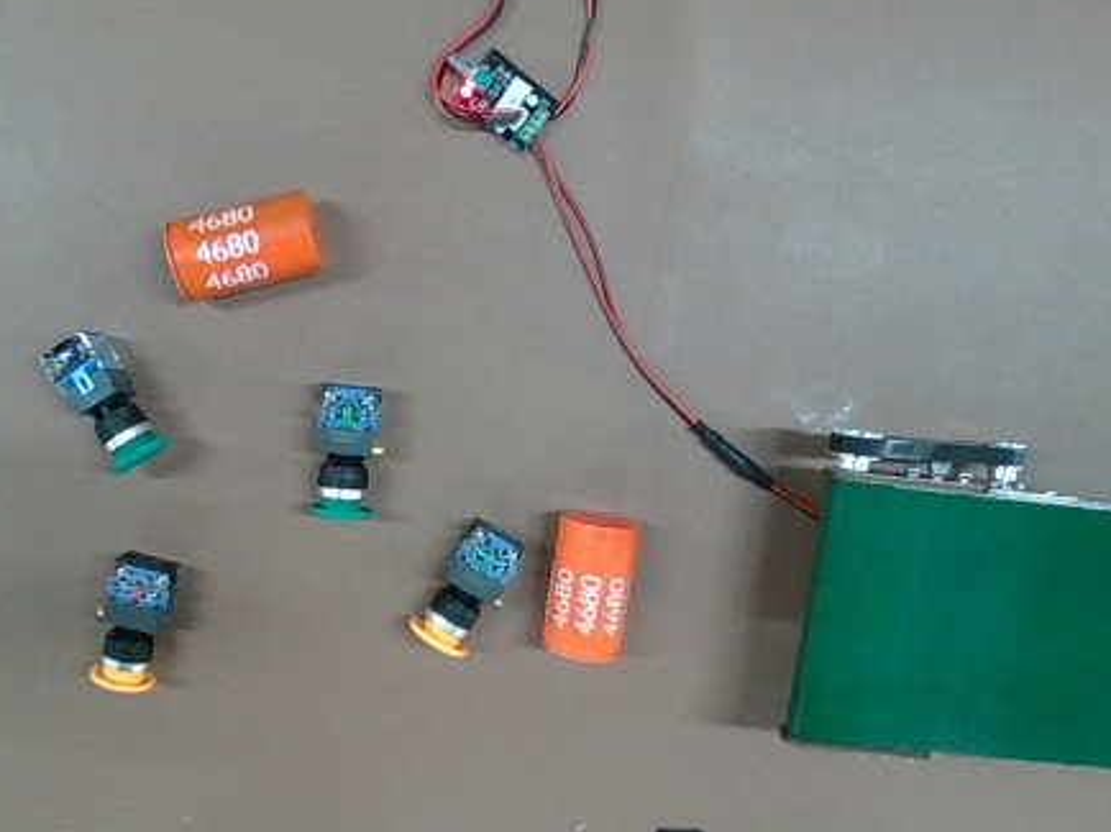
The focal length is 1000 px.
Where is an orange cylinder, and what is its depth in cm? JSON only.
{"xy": [254, 244], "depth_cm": 53.5}
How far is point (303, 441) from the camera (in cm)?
59.8
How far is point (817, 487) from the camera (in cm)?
60.3
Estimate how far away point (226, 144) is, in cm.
56.6
